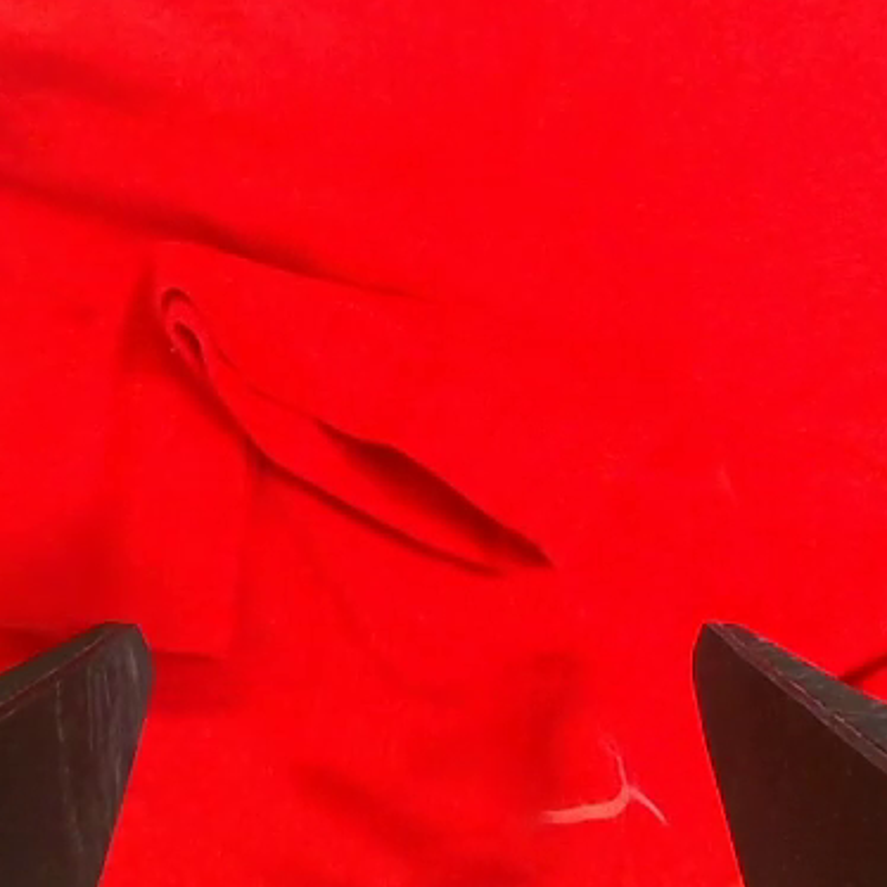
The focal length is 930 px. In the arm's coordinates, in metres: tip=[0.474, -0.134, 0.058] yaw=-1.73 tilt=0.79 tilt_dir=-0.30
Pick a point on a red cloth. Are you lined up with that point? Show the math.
Red cloth: at (416, 337)
Where the gripper would land if it went straight down: (399, 608)
Offset right in the image ≈ 0.004 m
Offset up in the image ≈ 0.051 m
Image right, in the arm's axes = (cos(yaw), sin(yaw)) = (cos(-1.73), sin(-1.73)) = (-0.159, -0.987)
Image up, in the arm's axes = (-sin(yaw), cos(yaw)) = (0.987, -0.159)
Move = offset right · image right + offset up · image up = 0.004 · (-0.159, -0.987) + 0.051 · (0.987, -0.159) = (0.050, -0.012) m
New position = tip + move = (0.474, -0.134) + (0.050, -0.012) = (0.524, -0.146) m
Length of the move = √(0.050² + (-0.012)²) = 0.051 m
Lined up (within 0.02 m)? 0.051 ≥ 0.02, so no
